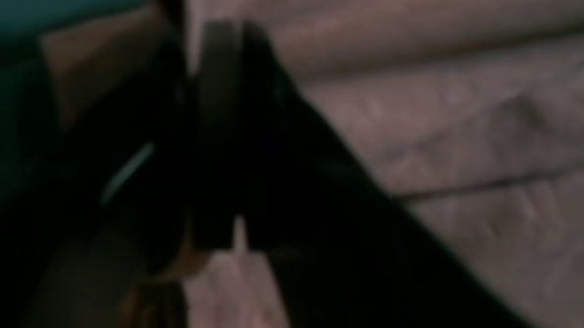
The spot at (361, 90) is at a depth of 165 mm.
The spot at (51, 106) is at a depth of 136 mm.
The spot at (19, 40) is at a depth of 128 mm.
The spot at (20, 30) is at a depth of 127 mm.
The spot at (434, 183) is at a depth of 183 mm.
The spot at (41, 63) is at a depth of 132 mm.
